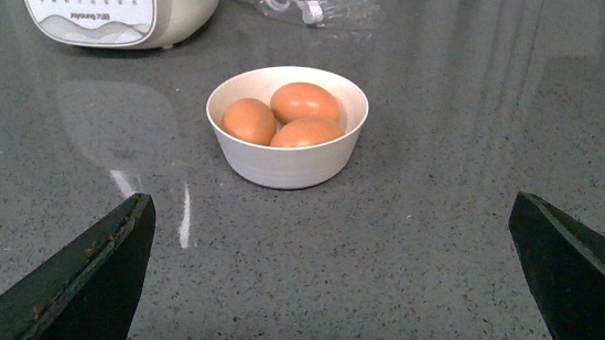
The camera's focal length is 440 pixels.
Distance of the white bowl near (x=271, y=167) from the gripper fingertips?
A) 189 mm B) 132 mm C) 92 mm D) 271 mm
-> A
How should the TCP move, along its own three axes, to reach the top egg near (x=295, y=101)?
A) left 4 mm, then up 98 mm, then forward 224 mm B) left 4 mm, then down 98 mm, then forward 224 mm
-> B
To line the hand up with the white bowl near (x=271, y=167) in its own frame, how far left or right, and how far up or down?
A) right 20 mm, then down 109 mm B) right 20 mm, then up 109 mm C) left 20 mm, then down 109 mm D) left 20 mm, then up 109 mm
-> C
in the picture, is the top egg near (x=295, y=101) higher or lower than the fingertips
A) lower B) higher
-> B
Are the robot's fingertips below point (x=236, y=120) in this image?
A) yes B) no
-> A
